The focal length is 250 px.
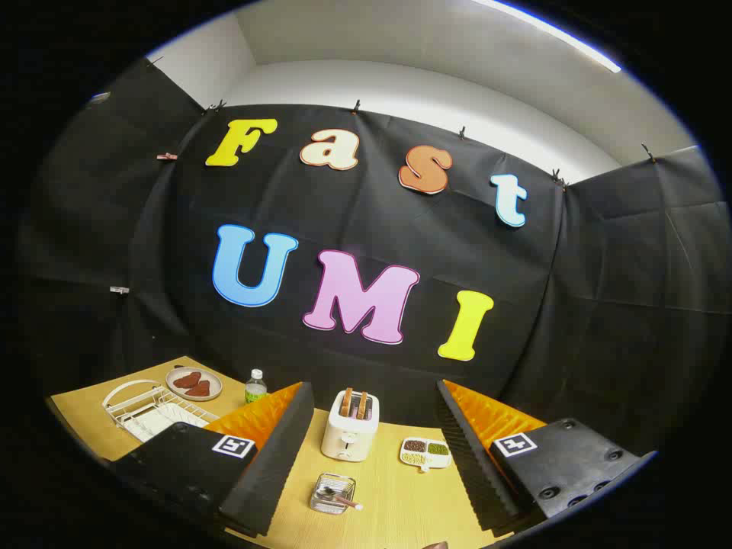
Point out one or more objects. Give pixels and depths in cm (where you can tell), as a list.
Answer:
- cream-white two-slot toaster (350,427): 46.0 cm
- round pale plate (194,383): 61.5 cm
- white wire dish rack (147,408)
- small clear square basket (332,493)
- small white divided dish (425,452): 51.5 cm
- green label (255,386): 54.5 cm

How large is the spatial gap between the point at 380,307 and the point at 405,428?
495 mm

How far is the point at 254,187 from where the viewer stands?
0.871m

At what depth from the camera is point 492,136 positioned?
0.942 m

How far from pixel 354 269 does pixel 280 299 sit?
28.9cm

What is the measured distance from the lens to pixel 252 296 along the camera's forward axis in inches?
33.31

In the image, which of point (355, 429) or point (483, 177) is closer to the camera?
point (355, 429)

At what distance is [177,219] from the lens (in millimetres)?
863

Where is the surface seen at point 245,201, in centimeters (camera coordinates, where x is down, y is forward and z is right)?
(-33.2, 86.7, -47.8)

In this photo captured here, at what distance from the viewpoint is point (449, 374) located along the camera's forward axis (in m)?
0.830

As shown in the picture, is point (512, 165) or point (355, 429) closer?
point (355, 429)

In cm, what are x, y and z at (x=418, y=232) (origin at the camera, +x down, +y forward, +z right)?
(-17.0, 86.2, 18.4)

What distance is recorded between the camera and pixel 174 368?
665 millimetres

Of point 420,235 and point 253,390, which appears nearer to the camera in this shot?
point 253,390

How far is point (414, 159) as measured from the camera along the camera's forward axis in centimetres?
88.4

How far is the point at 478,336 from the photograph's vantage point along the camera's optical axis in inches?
33.04

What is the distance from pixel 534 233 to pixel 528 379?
0.702 meters

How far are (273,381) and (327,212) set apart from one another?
75.2 centimetres
